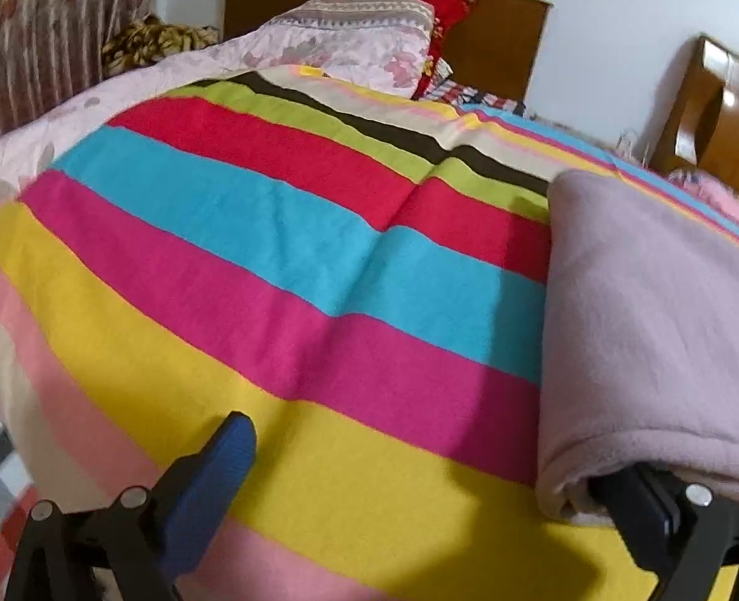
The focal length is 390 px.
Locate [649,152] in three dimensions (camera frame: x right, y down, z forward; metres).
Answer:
(1.148, -0.641, 1.227)

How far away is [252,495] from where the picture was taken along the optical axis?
3.78 inches

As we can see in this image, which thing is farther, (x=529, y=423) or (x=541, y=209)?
(x=541, y=209)

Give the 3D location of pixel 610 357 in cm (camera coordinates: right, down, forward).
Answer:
(7.1, 1.7, 9.8)

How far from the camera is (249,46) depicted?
1.079 metres

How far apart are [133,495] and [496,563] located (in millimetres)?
94

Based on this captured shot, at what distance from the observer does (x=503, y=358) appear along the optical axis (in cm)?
13.6

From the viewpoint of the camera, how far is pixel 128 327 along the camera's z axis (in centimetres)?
14.1

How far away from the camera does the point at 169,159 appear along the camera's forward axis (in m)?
0.226

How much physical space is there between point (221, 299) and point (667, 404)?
16.3 centimetres

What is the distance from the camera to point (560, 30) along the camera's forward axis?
3.598 ft

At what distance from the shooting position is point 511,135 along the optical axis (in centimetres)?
37.0

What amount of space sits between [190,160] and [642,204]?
0.275 m

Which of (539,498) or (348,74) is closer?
(539,498)

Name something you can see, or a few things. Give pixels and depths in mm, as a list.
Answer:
- striped blanket (293,284): 162 mm
- lilac pants (687,322): 111 mm

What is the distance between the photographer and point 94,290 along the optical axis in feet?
0.502

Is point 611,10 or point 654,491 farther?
point 611,10

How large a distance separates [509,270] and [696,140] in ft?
5.192
